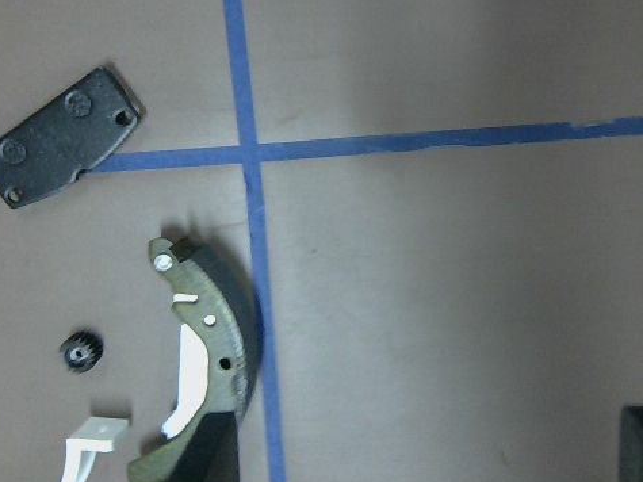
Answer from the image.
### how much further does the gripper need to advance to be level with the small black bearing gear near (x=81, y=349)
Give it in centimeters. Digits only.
20.3

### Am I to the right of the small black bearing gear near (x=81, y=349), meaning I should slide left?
yes

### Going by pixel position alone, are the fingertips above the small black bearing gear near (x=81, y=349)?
no

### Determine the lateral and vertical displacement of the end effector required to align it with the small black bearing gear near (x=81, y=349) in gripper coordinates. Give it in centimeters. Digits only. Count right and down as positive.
-18.5, 5.5

